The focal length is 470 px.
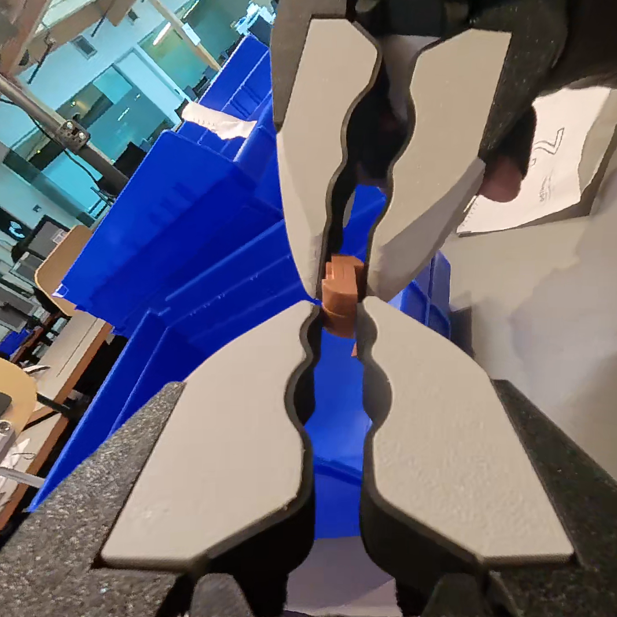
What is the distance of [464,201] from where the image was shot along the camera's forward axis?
0.139 meters

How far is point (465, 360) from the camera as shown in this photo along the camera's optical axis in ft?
0.321

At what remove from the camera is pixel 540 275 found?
323mm

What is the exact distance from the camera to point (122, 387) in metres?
0.443

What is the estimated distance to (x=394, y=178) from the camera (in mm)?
142

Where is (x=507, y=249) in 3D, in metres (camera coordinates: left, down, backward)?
(-0.161, -0.045, -0.366)

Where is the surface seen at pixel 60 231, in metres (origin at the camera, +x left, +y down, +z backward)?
(1.312, -0.396, -2.645)

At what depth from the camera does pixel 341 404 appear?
0.342 m

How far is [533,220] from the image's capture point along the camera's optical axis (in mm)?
361

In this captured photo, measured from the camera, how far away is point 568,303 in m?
0.291

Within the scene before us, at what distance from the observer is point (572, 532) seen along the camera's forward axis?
0.061 meters

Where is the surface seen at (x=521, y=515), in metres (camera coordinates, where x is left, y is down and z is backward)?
(-0.032, 0.031, -0.064)
